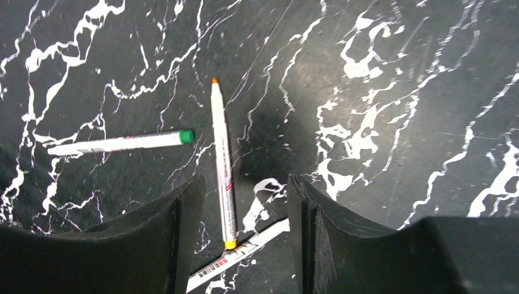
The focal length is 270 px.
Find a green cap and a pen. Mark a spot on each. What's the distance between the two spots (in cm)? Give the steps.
Green cap: at (186, 134), depth ≈ 20.0 cm
Pen: at (226, 194), depth ≈ 20.3 cm
Gap across the image ≈ 5.4 cm
Depth gap = 20.3 − 20.0 = 0.3 cm
Straight-line distance = √(gap across the image² + depth gap²) = √(5.4² + 0.3²) = 5.4 cm
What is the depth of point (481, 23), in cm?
16.8
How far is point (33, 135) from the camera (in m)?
0.227
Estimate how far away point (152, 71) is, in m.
0.203
